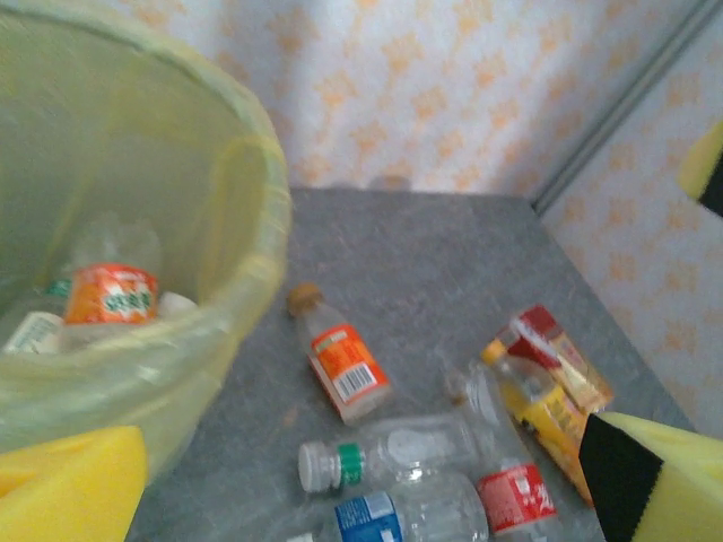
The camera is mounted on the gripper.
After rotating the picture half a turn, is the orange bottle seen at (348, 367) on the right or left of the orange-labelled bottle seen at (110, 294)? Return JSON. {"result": "left"}
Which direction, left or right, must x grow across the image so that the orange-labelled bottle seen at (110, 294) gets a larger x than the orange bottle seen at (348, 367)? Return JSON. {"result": "left"}
